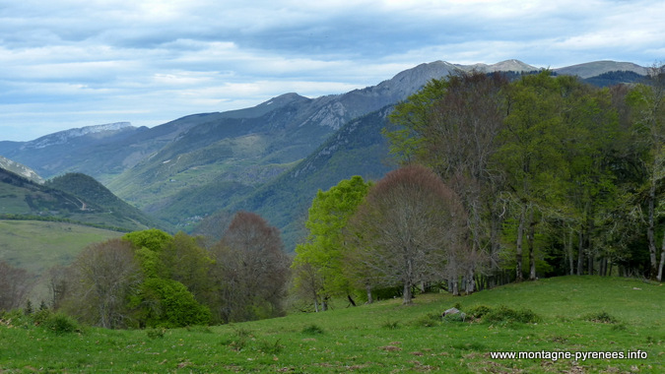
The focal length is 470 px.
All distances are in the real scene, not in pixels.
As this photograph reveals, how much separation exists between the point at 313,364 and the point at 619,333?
18.1 m

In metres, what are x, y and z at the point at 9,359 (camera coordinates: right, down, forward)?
(-14.76, 7.90, 21.45)

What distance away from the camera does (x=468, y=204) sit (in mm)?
51406

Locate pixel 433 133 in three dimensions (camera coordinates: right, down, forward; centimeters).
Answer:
(1159, -613, 5366)

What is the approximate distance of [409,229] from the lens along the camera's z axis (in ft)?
160

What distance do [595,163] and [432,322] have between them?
36.6m

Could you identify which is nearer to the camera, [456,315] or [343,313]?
[456,315]

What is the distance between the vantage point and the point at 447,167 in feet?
177

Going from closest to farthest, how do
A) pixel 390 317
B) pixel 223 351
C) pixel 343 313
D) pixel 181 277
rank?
pixel 223 351
pixel 390 317
pixel 343 313
pixel 181 277

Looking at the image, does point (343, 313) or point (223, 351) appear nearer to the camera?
point (223, 351)

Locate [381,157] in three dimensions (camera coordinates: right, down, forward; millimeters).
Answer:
(6828, -4029, 65125)

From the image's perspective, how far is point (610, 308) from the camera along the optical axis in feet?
126

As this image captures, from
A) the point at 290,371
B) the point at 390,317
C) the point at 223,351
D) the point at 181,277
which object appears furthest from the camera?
the point at 181,277

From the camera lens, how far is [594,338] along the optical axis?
25.6 meters

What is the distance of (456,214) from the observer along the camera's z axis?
4966cm

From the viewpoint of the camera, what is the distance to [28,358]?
21.9 metres

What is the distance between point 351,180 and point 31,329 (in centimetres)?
4414

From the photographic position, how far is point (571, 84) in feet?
193

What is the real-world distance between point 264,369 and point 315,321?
93.5ft

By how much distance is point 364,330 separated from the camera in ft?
111

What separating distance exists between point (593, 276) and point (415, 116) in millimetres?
28560

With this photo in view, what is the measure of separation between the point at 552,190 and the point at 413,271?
56.2 feet

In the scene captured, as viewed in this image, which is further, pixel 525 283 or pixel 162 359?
pixel 525 283
